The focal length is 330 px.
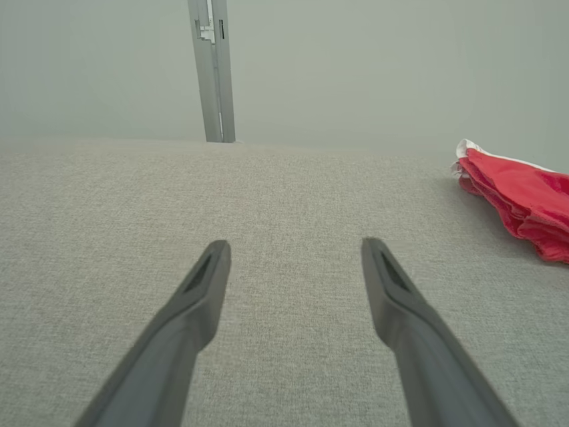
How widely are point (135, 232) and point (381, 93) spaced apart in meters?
0.64

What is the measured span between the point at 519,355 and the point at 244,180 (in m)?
0.29

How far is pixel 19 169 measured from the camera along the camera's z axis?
38.6cm

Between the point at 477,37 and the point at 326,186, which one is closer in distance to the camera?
the point at 326,186

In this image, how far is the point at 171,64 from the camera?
2.392 ft

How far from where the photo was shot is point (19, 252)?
0.26 meters

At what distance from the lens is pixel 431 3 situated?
642 millimetres

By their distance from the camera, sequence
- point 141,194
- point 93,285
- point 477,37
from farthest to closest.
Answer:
point 477,37
point 141,194
point 93,285

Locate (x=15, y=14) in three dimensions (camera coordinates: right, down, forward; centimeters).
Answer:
(-57.5, -42.7, 68.8)

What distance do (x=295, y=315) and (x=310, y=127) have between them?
635 mm

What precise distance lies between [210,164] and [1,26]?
701 mm

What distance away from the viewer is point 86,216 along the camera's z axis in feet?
0.99

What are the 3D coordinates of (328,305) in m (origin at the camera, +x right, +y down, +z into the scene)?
(0.032, 0.064, 0.231)

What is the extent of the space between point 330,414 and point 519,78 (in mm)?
814

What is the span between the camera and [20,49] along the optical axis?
2.382 ft

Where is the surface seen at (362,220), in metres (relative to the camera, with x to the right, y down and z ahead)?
(0.075, 0.007, 0.313)

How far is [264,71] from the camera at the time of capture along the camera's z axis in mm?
734

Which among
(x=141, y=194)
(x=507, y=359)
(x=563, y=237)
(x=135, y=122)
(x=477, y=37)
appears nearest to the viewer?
(x=507, y=359)

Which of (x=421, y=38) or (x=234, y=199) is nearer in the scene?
(x=234, y=199)

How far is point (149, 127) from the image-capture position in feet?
2.66

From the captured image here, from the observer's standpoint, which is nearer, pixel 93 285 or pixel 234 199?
pixel 93 285

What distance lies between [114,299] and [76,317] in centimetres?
2.5

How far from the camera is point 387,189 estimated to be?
0.37 m
